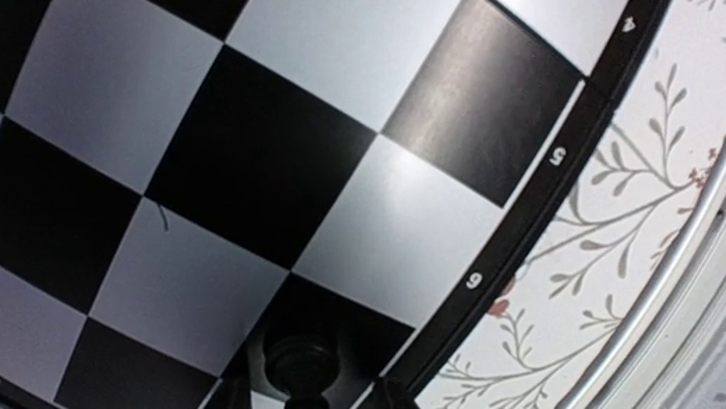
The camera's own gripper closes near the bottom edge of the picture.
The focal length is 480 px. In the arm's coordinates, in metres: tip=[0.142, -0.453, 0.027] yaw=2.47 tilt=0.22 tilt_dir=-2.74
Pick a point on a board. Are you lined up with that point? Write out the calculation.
Board: pixel (454, 109)
Going straight down, the gripper lands at: (311, 398)
Gap right in the image ≈ 0.027 m
Gap up in the image ≈ 0.061 m
Image right, in the arm's axes = (cos(yaw), sin(yaw)) = (cos(2.47), sin(2.47)) = (-0.783, 0.622)
Image up, in the arm's axes = (-sin(yaw), cos(yaw)) = (-0.622, -0.783)
Move = gap right × image right + gap up × image up = 0.027 × (-0.783, 0.622) + 0.061 × (-0.622, -0.783) = (-0.059, -0.031) m
Goal = tip + move = (0.142, -0.453) + (-0.059, -0.031) = (0.083, -0.484) m
Length of the move = √((-0.059)² + (-0.031)²) = 0.067 m
Lined up (within 0.02 m)? 0.067 ≥ 0.02, so no
